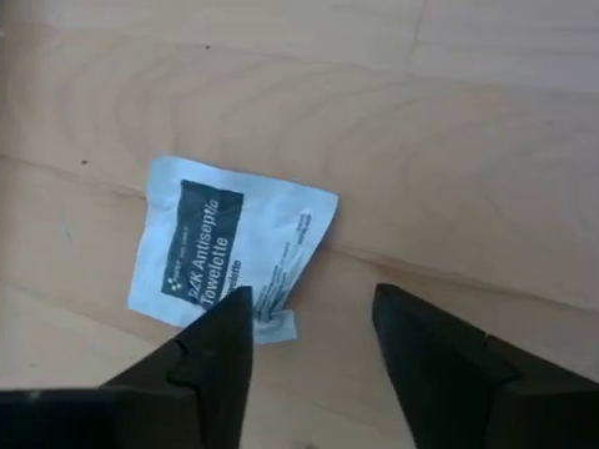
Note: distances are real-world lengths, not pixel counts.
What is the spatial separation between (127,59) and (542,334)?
0.403ft

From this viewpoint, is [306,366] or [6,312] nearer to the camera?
[306,366]

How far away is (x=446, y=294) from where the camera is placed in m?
0.09

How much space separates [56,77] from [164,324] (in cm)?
8.0

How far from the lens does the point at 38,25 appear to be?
0.12 metres

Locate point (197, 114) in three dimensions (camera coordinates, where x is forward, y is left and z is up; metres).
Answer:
(0.105, 0.027, 0.029)

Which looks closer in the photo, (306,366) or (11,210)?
(306,366)

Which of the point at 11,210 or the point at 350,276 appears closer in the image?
the point at 350,276

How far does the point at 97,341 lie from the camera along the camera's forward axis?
0.12m

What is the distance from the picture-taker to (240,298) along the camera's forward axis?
95 millimetres

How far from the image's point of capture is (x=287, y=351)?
105mm

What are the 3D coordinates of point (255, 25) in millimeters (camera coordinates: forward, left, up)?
(98, 11, 49)

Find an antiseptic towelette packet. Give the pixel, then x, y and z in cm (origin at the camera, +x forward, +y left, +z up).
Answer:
[226,245], at (10.7, 2.0, -0.5)

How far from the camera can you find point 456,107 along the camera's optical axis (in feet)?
0.29

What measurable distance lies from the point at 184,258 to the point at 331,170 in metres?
0.05

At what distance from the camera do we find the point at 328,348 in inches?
4.02

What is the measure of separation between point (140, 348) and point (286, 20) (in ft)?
0.33

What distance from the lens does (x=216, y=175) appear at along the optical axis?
105mm
